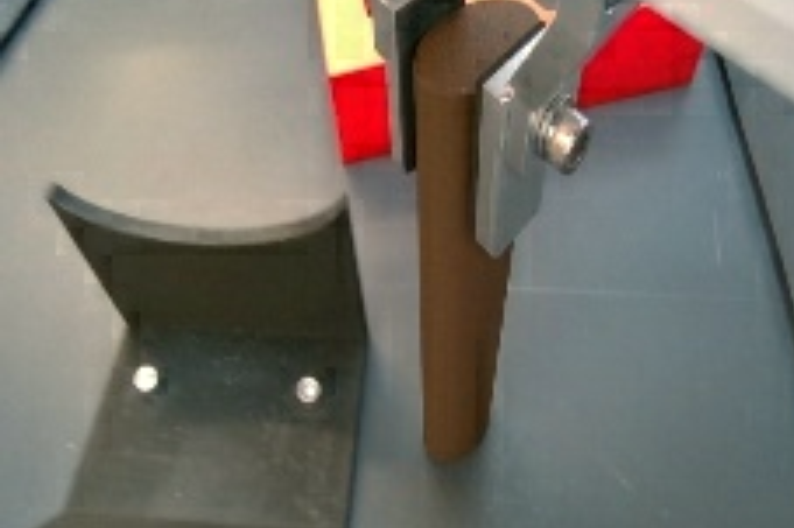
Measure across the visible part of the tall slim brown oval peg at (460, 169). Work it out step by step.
True span ≈ 14.7 cm
Opposite edges: (429, 451), (480, 3)
Span in the image = sqrt((480 - 429)^2 + (451 - 3)^2) = 451 px
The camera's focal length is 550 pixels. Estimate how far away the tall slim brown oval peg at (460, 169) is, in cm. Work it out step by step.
Depth = focal length * true span / span in the image = 550 * 14.7 / 451 = 17.9 cm
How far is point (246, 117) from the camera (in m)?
0.344
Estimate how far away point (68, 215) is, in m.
0.217
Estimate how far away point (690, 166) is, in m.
0.318
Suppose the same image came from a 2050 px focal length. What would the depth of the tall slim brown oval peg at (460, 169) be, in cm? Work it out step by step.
Depth = focal length * true span / span in the image = 2050 * 14.7 / 451 = 66.8 cm
